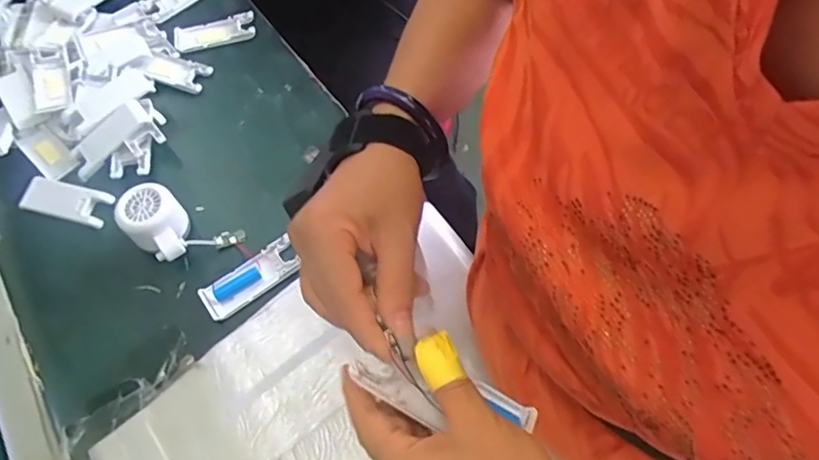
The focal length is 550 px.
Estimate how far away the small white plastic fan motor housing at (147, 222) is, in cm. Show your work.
Opposite edges: (125, 192), (186, 251)
True size ≈ 8.7 cm
Size in the image = sqrt((186 - 125)^2 + (251 - 192)^2) = 85 px
Depth = focal length * true size / size in the image = 550 * 8.7 / 85 = 56.3 cm
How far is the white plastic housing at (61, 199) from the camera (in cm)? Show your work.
Opposite edges: (21, 198), (104, 221)
True size ≈ 9.7 cm
Size in the image = sqrt((104 - 21)^2 + (221 - 198)^2) = 86 px
Depth = focal length * true size / size in the image = 550 * 9.7 / 86 = 62.0 cm
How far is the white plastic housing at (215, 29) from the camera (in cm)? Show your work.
Opposite edges: (174, 45), (254, 26)
True size ≈ 11.1 cm
Size in the image = sqrt((254 - 174)^2 + (45 - 26)^2) = 82 px
Depth = focal length * true size / size in the image = 550 * 11.1 / 82 = 74.5 cm
